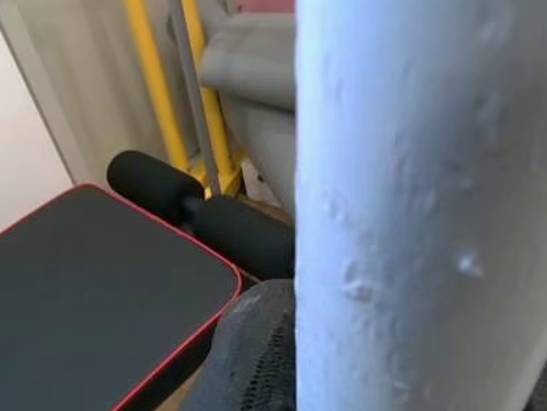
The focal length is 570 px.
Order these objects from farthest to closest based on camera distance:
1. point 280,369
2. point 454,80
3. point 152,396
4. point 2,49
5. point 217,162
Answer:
point 217,162
point 2,49
point 152,396
point 280,369
point 454,80

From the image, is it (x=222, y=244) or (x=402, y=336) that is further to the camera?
(x=222, y=244)

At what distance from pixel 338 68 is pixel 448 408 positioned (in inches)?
1.48

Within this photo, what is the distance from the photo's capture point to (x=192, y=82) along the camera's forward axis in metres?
0.952

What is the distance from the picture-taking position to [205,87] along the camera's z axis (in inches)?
42.58

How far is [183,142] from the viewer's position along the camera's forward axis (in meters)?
1.214

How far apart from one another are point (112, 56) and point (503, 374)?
1.184 meters

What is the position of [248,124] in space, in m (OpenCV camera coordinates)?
(-0.047, -0.156, 1.106)

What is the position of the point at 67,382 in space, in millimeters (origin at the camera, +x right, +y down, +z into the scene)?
(-150, 129, 420)

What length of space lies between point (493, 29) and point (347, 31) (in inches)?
0.45

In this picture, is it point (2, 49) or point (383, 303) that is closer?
point (383, 303)

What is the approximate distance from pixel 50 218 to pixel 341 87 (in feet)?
1.911

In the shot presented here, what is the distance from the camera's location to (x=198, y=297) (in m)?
0.461

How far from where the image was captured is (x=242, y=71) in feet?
3.361

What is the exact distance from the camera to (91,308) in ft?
1.555

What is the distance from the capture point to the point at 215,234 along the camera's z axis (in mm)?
531

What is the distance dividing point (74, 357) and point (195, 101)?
1.971ft

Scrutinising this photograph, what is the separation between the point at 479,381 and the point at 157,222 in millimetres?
506

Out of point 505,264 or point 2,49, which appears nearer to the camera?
point 505,264

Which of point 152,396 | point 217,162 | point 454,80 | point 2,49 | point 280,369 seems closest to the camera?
point 454,80

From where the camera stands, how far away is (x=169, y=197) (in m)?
0.592

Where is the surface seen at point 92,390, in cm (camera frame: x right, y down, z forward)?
(-12.8, 13.2, 40.9)

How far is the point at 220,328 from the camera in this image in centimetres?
7.9
